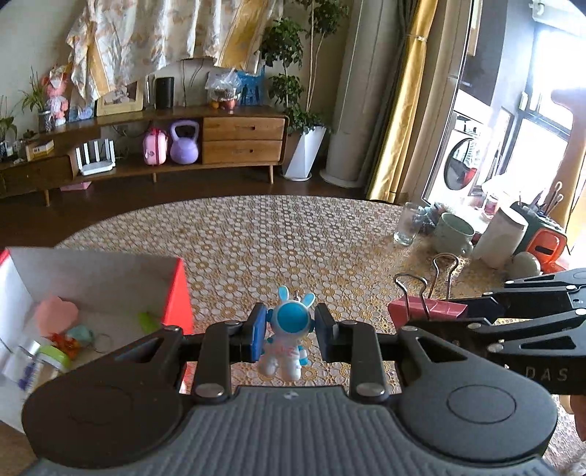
Operator: Please report the distance between the lens and the spot at pixel (281, 14). I need it in feet. Format: JSON
Robot: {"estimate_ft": 4.3}
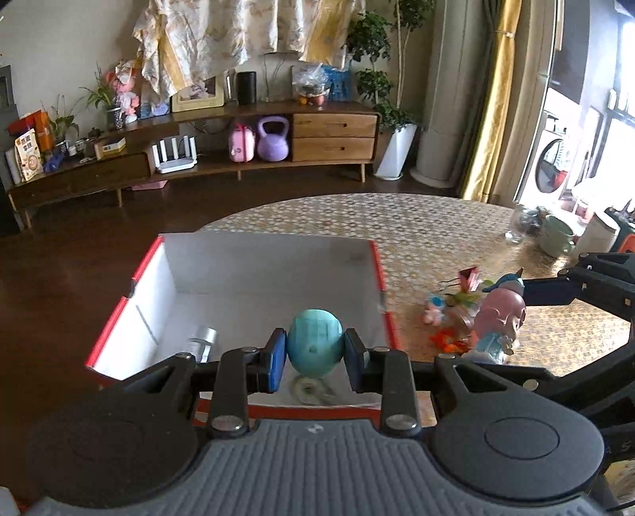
Operator: Please report the distance between the lens and the spot at pixel (89, 192). I need it in feet. Format: JSON
Robot: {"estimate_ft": 4.7}
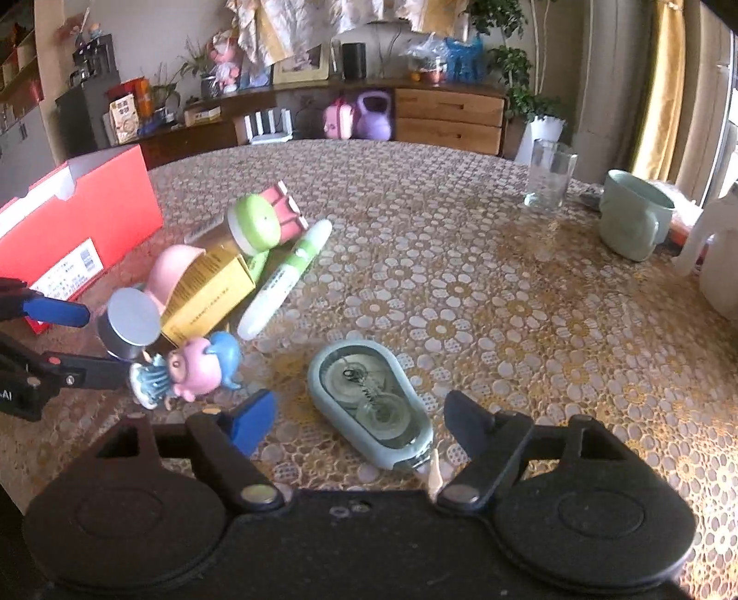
Operator: Please report the distance between the lens and the spot at pixel (151, 202). I need it in feet. Format: JSON
Robot: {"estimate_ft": 1.1}
